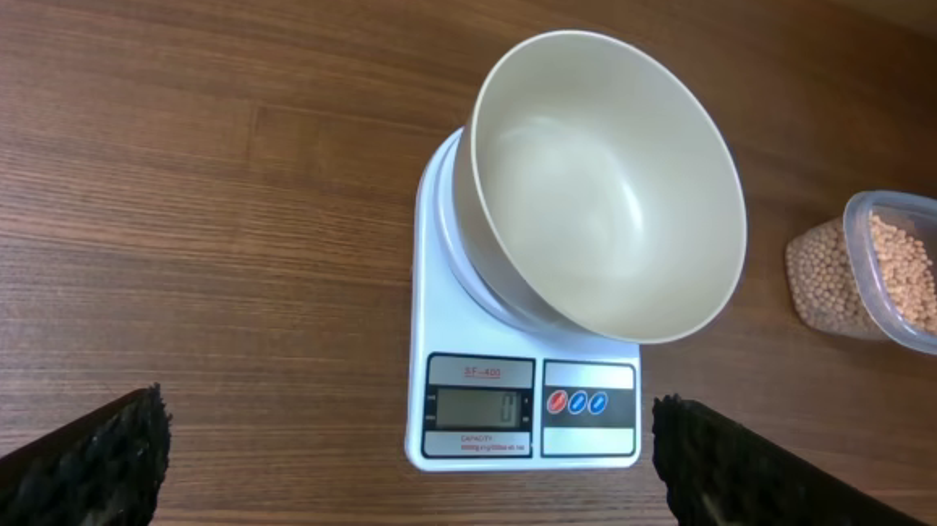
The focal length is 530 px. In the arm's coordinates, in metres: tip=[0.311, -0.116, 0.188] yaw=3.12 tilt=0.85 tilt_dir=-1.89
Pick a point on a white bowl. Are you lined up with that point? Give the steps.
White bowl: at (601, 209)
Where the gripper would land if lowered vertically: (296, 421)
Error right in the image ≈ 0.173 m
Error up in the image ≈ 0.129 m
Image right, in the arm's axes = (cos(yaw), sin(yaw)) = (cos(3.12), sin(3.12)) = (-1.000, 0.022)
Image up, in the arm's axes = (-sin(yaw), cos(yaw)) = (-0.022, -1.000)
Move = error right × image right + error up × image up = 0.173 × (-1.000, 0.022) + 0.129 × (-0.022, -1.000) = (-0.176, -0.125) m
Target = tip + move = (0.311, -0.116) + (-0.176, -0.125) = (0.135, -0.241) m
Length of the move = √((-0.176)² + (-0.125)²) = 0.216 m
Lined up (within 0.02 m)? 0.216 ≥ 0.02, so no
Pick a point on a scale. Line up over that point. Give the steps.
Scale: at (525, 386)
Where the gripper would land if lowered vertically: (296, 421)
Error right in the image ≈ 0.126 m
Error up in the image ≈ 0.021 m
Image right, in the arm's axes = (cos(yaw), sin(yaw)) = (cos(3.12), sin(3.12)) = (-1.000, 0.022)
Image up, in the arm's axes = (-sin(yaw), cos(yaw)) = (-0.022, -1.000)
Move = error right × image right + error up × image up = 0.126 × (-1.000, 0.022) + 0.021 × (-0.022, -1.000) = (-0.126, -0.018) m
Target = tip + move = (0.311, -0.116) + (-0.126, -0.018) = (0.185, -0.134) m
Length of the move = √((-0.126)² + (-0.018)²) = 0.127 m
Lined up before moving (within 0.02 m)? 0.127 ≥ 0.02, so no
